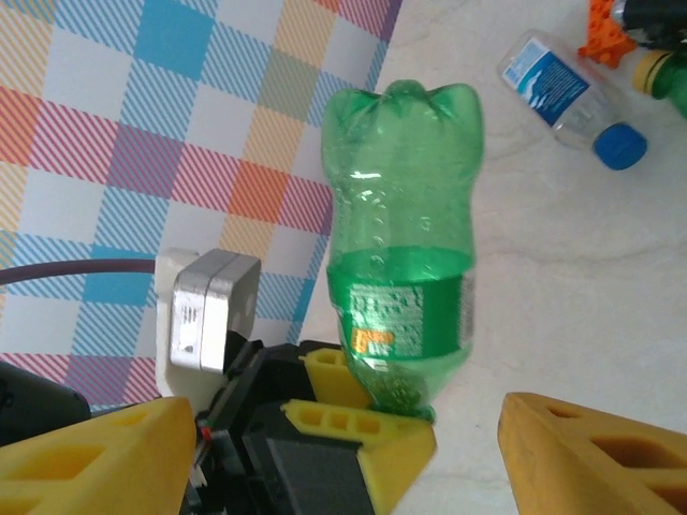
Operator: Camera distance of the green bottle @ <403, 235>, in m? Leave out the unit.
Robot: 0.154
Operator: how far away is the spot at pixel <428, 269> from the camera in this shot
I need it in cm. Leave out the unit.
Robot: 15.2
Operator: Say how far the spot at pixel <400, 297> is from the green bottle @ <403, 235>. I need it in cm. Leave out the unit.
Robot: 2.3
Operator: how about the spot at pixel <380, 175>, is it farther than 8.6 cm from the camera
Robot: Yes.
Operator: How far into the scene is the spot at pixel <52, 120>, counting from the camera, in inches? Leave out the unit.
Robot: 20.7
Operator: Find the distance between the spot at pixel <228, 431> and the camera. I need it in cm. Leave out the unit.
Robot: 16.7
